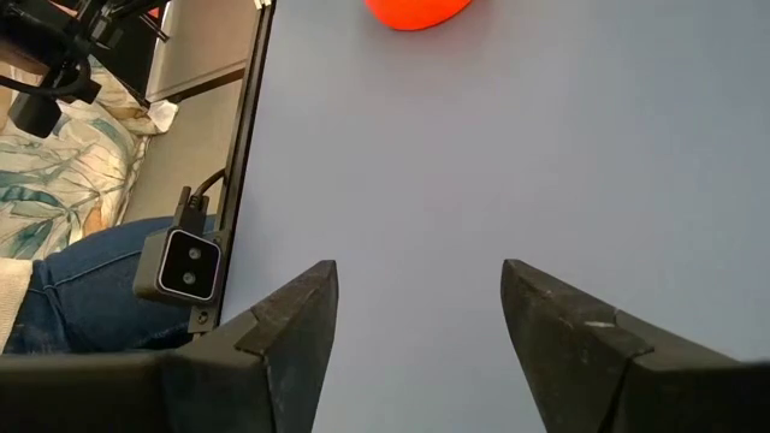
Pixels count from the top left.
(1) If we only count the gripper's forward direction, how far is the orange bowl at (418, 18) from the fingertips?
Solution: 247 millimetres.
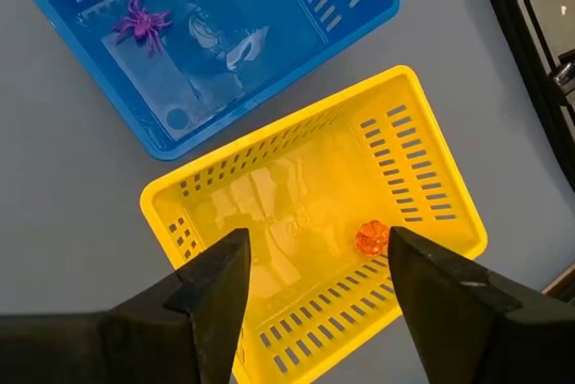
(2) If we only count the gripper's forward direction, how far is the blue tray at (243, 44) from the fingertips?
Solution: 136 millimetres.
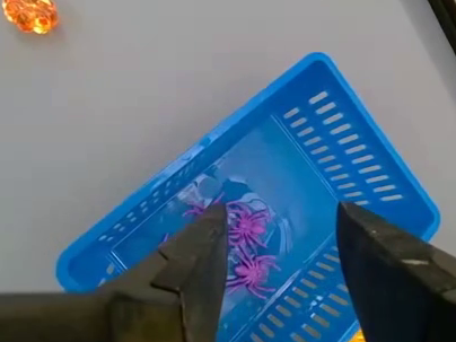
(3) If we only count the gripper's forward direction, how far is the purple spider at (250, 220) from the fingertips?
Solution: 93 millimetres.
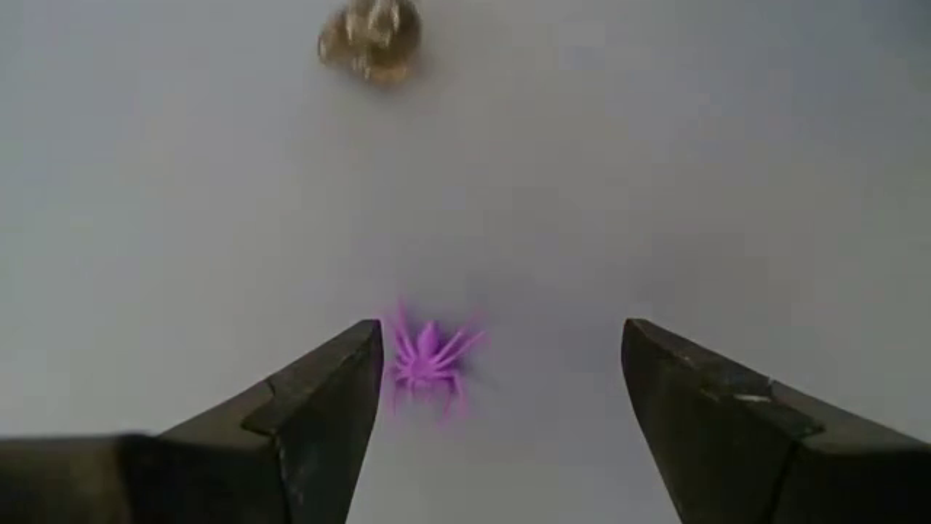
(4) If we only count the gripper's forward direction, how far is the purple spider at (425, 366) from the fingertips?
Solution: 12 millimetres.
